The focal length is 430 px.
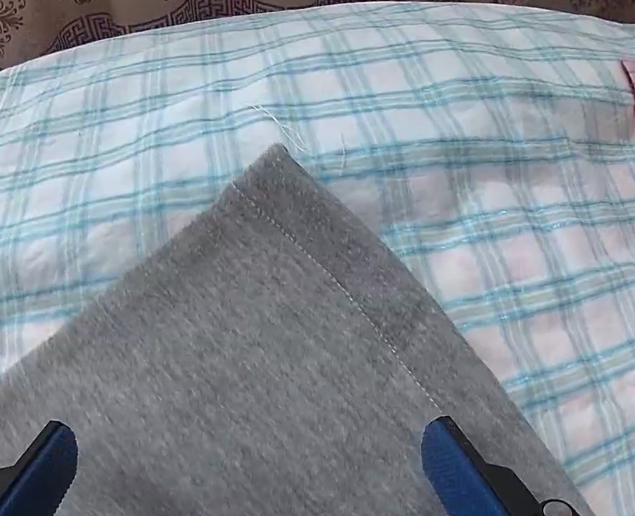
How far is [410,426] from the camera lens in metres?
0.132

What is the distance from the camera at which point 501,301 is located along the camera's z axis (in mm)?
157

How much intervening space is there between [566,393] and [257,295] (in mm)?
124

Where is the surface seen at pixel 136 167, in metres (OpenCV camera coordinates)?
(-0.078, -0.041, 0.174)

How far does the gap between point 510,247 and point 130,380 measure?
0.157 meters

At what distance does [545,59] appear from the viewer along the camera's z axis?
210mm

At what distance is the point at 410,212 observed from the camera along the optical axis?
173mm

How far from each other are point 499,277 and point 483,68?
4.46 inches

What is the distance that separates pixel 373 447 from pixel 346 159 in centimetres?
11.1

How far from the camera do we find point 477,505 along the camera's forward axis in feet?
0.252

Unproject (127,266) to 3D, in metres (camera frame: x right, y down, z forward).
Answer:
(-0.072, 0.002, 0.154)

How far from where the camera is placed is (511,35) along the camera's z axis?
220 mm

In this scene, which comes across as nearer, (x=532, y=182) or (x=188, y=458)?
(x=188, y=458)

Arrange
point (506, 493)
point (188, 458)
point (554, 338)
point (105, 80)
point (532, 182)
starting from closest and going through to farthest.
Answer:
point (506, 493)
point (188, 458)
point (554, 338)
point (532, 182)
point (105, 80)

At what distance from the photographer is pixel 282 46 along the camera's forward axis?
0.216 meters

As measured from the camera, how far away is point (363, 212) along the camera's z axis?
17.0cm

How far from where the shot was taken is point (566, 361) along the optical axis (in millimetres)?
144

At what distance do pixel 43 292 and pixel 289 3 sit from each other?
1.438ft

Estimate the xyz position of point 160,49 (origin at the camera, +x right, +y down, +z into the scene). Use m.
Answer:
(-0.089, -0.128, 0.226)

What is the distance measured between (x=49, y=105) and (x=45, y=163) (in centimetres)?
5.0

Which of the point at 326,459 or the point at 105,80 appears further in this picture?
the point at 105,80

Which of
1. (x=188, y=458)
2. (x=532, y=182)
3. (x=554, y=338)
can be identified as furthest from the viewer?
(x=532, y=182)

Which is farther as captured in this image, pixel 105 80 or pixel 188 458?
pixel 105 80
